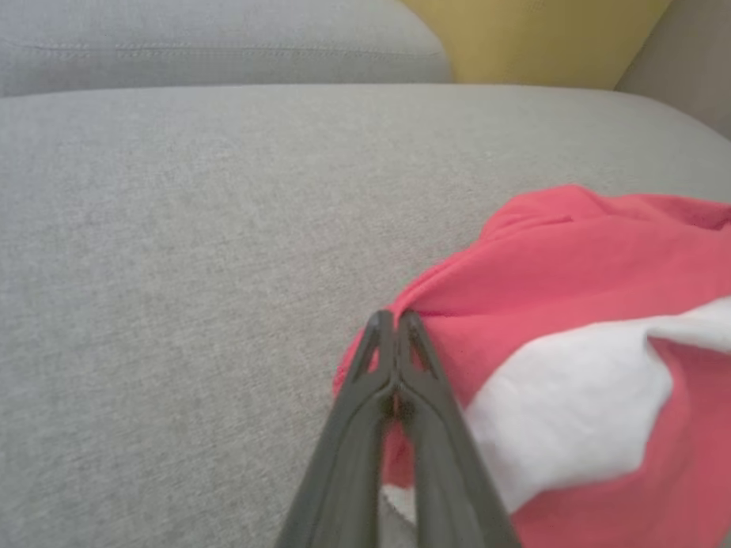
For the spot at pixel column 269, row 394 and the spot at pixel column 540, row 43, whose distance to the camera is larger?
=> spot at pixel column 540, row 43
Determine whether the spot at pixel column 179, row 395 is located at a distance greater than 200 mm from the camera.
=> No.
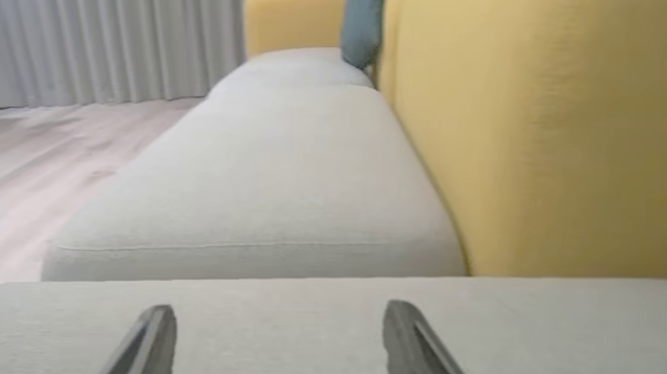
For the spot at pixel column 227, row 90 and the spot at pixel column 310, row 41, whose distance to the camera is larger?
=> spot at pixel column 310, row 41
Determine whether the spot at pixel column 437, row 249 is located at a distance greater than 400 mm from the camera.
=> Yes.
